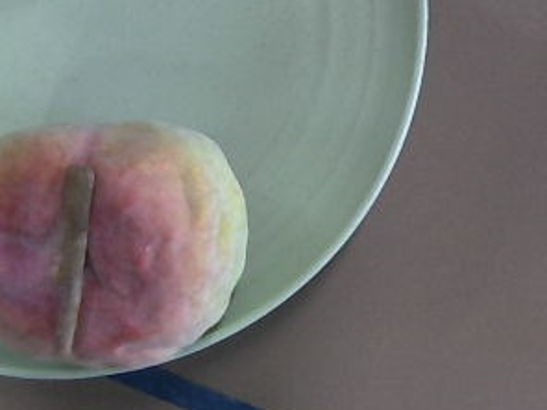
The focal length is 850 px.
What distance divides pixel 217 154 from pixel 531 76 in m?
0.11

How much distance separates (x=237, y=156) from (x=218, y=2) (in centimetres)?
5.1

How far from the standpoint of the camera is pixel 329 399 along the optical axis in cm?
29.7

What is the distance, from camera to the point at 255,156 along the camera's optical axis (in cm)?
28.9

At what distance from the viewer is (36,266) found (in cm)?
23.8

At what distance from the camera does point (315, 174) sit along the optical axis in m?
0.28

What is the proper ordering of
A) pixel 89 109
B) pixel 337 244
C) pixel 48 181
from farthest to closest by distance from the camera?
pixel 89 109 → pixel 337 244 → pixel 48 181

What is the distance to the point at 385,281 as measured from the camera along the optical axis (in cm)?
29.2

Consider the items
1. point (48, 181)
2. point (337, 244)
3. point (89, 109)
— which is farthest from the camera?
point (89, 109)

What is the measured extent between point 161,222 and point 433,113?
0.11m

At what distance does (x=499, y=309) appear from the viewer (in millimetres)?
288

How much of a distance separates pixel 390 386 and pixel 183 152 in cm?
11.3

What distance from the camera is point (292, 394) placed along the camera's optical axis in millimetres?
298

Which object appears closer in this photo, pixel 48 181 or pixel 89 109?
pixel 48 181

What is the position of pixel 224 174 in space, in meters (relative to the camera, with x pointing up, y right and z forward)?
(0.009, -0.014, 0.254)

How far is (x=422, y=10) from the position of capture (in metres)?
0.26

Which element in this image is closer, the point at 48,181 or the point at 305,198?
the point at 48,181

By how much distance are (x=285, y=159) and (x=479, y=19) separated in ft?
0.27

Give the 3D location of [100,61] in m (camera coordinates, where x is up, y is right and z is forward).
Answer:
(0.048, -0.057, 0.293)

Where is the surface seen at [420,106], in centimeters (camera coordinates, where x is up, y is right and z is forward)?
(3.4, 5.0, 28.8)

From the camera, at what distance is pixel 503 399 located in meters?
0.29

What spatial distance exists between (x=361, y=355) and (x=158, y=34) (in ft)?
0.42

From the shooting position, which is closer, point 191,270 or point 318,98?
point 191,270
